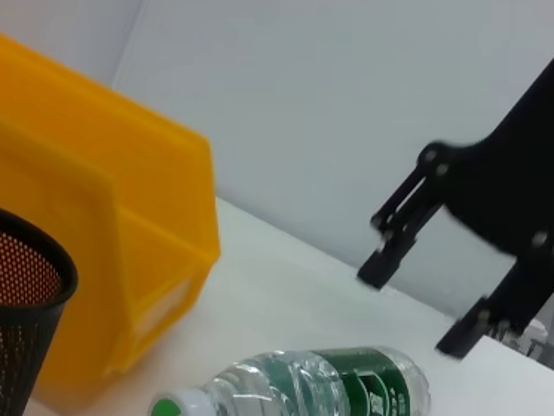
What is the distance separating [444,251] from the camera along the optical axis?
32.03 inches

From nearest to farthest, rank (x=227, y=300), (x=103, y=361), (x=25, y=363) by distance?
(x=25, y=363) → (x=103, y=361) → (x=227, y=300)

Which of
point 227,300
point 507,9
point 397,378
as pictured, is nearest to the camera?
point 397,378

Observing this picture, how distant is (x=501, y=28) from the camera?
76.6 cm

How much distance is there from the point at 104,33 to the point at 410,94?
0.881 feet

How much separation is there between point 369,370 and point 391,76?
1.238 ft

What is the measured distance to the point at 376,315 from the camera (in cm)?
73.1

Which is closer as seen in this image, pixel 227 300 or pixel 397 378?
pixel 397 378

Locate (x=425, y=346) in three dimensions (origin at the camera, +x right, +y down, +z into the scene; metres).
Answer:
(0.115, 0.108, 0.713)

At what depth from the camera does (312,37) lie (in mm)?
803

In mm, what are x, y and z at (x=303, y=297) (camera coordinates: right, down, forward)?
(21, 69, 699)

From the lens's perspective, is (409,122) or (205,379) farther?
(409,122)

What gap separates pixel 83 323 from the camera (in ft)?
1.343

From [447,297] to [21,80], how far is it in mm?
448

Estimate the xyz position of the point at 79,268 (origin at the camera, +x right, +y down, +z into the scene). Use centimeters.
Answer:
(-9.0, 2.7, 40.4)

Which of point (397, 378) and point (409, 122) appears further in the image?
point (409, 122)

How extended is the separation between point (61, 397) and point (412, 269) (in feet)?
1.478

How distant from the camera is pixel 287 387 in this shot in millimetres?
435

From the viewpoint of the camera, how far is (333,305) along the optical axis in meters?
0.711

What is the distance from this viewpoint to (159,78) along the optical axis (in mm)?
845

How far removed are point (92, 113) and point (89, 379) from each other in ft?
0.569

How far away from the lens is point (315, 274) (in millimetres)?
760

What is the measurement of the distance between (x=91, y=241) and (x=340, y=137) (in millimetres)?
445
